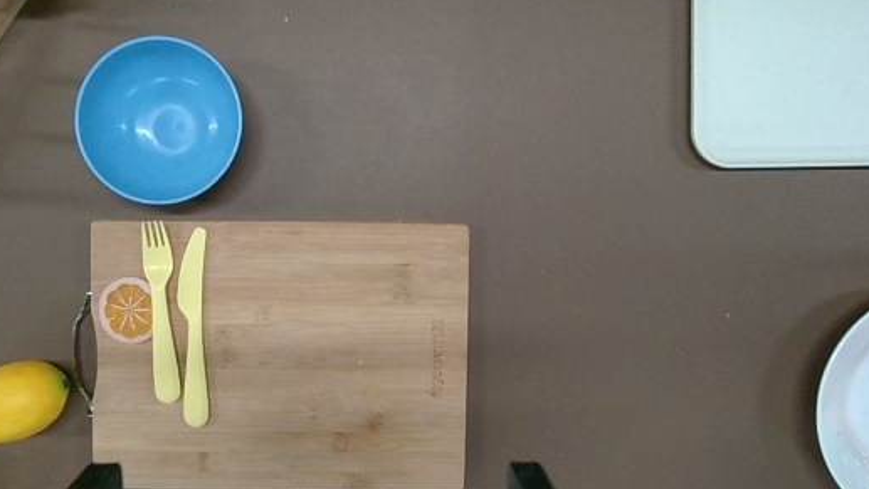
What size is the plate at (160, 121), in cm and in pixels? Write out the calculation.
Real size: about 13.6 cm
Opposite edges: (159, 37), (159, 204)
Size in pixels = 204 - 37 = 167 px
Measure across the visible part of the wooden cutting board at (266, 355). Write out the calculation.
Real size: about 32.1 cm
Opposite edges: (97, 353), (465, 359)
Size in pixels = sqrt((465 - 97)^2 + (359 - 353)^2) = 368 px
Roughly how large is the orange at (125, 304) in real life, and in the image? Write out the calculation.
Real size: about 5.6 cm
Opposite edges: (125, 278), (125, 341)
Size in pixels = 341 - 278 = 63 px
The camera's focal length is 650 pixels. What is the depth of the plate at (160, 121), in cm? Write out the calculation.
Distance = focal length * real size / size in pixels = 650 * 13.6 / 167 = 52.9 cm
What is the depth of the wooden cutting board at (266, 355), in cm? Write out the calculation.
Distance = focal length * real size / size in pixels = 650 * 32.1 / 368 = 56.7 cm
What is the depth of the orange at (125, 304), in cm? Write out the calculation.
Distance = focal length * real size / size in pixels = 650 * 5.6 / 63 = 57.8 cm
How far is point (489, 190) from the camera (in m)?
0.580
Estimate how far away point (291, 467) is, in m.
0.574
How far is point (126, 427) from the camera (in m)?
0.569
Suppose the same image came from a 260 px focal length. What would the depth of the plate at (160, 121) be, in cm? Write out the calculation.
Distance = focal length * real size / size in pixels = 260 * 13.6 / 167 = 21.2 cm
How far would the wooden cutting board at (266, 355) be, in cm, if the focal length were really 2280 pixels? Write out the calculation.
Distance = focal length * real size / size in pixels = 2280 * 32.1 / 368 = 198.9 cm
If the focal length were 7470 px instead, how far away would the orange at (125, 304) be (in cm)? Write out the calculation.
Distance = focal length * real size / size in pixels = 7470 * 5.6 / 63 = 664.0 cm
